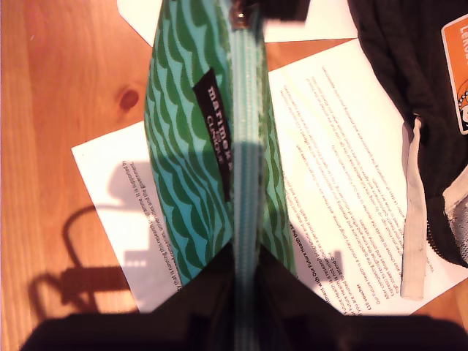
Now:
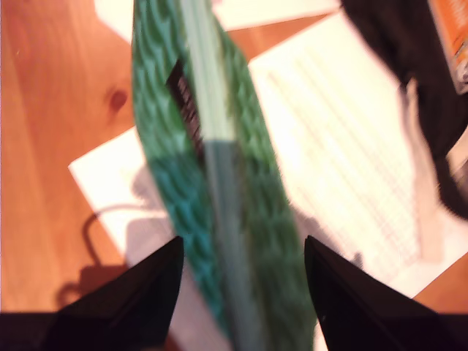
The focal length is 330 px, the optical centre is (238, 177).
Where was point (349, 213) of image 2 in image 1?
[339, 239]
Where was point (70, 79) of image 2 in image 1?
[83, 71]
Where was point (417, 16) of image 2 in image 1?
[432, 54]
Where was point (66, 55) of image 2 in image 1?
[82, 47]
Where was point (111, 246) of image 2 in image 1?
[104, 242]
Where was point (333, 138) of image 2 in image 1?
[333, 164]
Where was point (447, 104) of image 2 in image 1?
[448, 146]
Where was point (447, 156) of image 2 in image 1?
[442, 195]
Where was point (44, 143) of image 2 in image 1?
[50, 133]
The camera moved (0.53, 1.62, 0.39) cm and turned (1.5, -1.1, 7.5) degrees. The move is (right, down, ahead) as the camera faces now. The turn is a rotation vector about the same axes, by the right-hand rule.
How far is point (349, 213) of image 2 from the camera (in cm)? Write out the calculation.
Same point in image 1: (339, 239)
Lens distortion: small
Corrected for the turn = (339, 239) rotated by (-1.5, 1.1, -7.5) degrees = (354, 234)
Parallax in y = 234 − 213 = 21 px
Pixels from centre = 234 − 177 = 57 px
Depth = (focal length × move down − pixels from centre × move ahead) / parallax = (330 × 1.62 − 57 × 0.39) / 21 = (534.6 − 22.23) / 21 = 512.37 / 21 = 24.4 cm
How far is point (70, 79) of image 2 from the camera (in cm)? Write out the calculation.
Same point in image 1: (83, 71)
Lens distortion: small
Corrected for the turn = (83, 71) rotated by (-1.5, 1.1, -7.5) degrees = (80, 102)
Parallax in y = 102 − 79 = 23 px
Pixels from centre = 102 − 177 = -75 px
Depth = (focal length × move down − pixels from centre × move ahead) / parallax = (330 × 1.62 − (-75) × 0.39) / 23 = (534.6 − (-29.25)) / 23 = 563.85 / 23 = 24.5 cm
